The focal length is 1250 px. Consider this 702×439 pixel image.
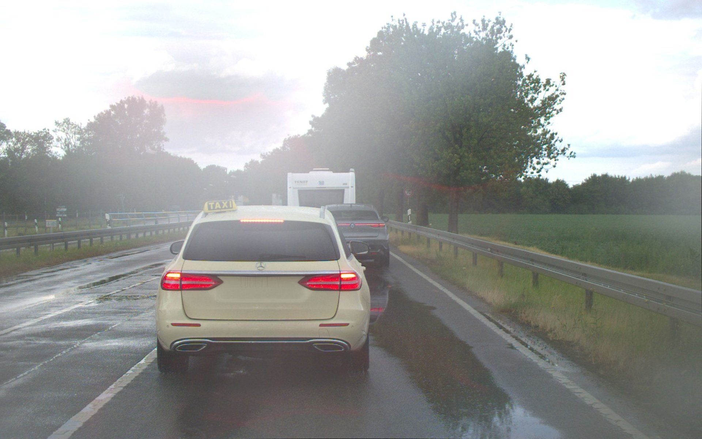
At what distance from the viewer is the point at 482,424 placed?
867cm

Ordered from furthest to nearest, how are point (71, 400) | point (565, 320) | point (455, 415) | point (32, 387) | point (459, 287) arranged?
point (459, 287) → point (565, 320) → point (32, 387) → point (71, 400) → point (455, 415)

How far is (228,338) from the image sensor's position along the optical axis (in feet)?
32.2

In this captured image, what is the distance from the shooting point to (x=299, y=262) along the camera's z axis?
9989 mm

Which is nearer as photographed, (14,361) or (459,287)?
(14,361)

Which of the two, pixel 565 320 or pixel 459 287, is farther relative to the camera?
pixel 459 287

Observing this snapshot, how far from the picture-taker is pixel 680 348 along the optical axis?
1096 cm

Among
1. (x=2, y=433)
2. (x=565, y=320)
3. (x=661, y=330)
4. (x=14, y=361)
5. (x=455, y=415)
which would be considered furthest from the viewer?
(x=565, y=320)

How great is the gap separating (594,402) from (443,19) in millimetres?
53000

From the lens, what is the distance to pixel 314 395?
9.86 meters

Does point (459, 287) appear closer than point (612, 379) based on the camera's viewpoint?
No

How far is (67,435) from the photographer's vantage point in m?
8.12

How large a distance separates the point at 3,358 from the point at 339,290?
410 centimetres

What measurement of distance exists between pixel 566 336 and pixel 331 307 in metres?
4.65

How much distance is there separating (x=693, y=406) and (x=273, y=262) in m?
3.35

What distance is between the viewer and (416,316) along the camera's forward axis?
991 centimetres

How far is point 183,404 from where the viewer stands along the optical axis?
9.61 m

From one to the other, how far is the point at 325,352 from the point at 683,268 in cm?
2928

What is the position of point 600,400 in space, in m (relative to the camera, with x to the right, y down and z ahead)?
(1.94, 1.42, 9.64)

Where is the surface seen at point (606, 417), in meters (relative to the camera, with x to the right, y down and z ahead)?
(1.81, 1.42, 8.82)

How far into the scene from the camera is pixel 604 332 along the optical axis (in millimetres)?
12963

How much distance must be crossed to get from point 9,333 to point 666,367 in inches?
309

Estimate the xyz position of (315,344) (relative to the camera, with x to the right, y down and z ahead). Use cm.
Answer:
(-26, 101, 989)
